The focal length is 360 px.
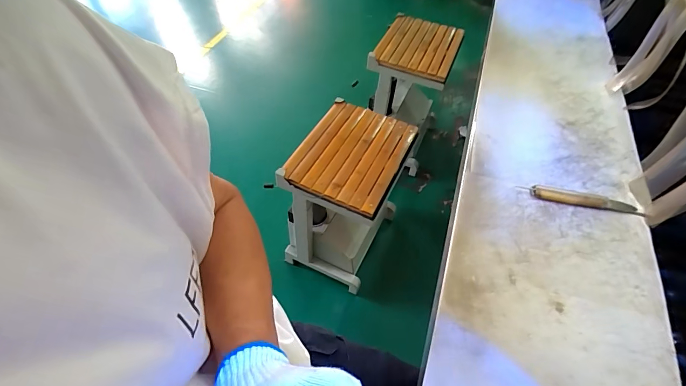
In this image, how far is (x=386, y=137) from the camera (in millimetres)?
1105

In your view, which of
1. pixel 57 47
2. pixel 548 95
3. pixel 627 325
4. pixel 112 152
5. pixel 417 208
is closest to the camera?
pixel 57 47

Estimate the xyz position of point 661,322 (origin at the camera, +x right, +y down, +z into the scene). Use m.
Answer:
(0.430, 0.175, 0.489)

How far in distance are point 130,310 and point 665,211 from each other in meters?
0.726

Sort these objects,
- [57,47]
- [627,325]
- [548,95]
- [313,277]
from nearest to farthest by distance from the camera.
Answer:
[57,47]
[627,325]
[548,95]
[313,277]

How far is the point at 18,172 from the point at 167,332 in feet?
0.418

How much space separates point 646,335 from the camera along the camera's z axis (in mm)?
480

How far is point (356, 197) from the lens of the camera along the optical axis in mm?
934

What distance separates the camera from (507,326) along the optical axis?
18.95 inches

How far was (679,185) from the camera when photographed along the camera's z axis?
0.559 metres

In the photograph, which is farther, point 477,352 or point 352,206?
point 352,206

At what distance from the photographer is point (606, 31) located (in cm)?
103.2

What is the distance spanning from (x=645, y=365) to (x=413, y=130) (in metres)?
0.805

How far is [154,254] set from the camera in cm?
24.1

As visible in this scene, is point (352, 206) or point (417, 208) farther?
point (417, 208)

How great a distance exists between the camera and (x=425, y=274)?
1506 millimetres

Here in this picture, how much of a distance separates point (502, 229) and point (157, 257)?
0.508 metres

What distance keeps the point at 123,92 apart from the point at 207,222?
145mm

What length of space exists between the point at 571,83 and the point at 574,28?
32.1 cm

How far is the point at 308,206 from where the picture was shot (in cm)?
102.5

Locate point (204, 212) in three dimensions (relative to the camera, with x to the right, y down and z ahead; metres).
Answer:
(-0.130, 0.018, 0.340)

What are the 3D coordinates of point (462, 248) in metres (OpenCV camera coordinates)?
(0.184, 0.085, 0.558)

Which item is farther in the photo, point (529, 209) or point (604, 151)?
point (604, 151)
